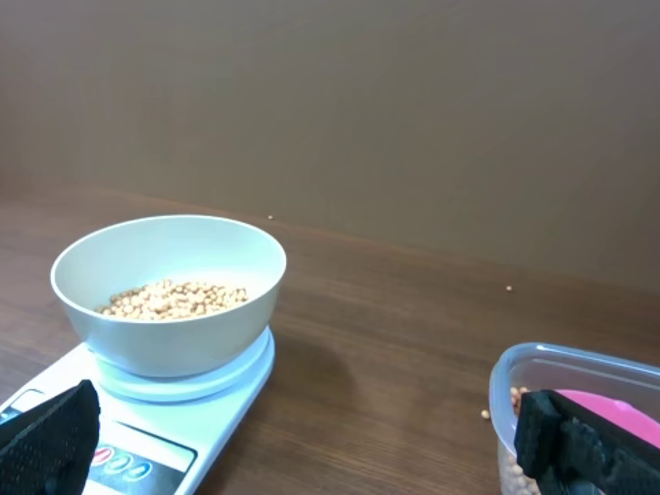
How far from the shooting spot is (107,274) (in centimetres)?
36.7

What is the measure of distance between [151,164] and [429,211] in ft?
1.457

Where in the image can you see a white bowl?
(171, 261)

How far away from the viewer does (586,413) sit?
0.266ft

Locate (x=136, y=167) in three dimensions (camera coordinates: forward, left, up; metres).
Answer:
(0.724, 0.319, 0.133)

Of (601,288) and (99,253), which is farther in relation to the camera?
(601,288)

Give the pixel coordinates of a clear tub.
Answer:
(623, 392)

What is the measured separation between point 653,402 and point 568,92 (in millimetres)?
350

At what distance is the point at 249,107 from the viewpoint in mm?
627

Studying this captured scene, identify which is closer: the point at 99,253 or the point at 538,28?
the point at 99,253

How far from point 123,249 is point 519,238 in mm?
475

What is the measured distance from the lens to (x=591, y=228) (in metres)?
0.559

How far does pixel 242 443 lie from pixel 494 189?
0.433 m

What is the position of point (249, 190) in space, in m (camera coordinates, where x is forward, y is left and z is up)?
(0.679, 0.124, 0.087)

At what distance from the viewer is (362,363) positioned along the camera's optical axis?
0.398m

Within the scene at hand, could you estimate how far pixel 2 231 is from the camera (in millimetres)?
579

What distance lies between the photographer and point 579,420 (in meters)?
0.080

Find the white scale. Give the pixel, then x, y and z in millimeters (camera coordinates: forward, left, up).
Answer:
(162, 414), at (298, 114, -114)

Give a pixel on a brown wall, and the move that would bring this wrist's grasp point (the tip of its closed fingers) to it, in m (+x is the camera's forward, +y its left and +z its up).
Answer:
[431,110], offset (0.464, -0.129, 0.205)

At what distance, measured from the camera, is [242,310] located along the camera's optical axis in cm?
28.3
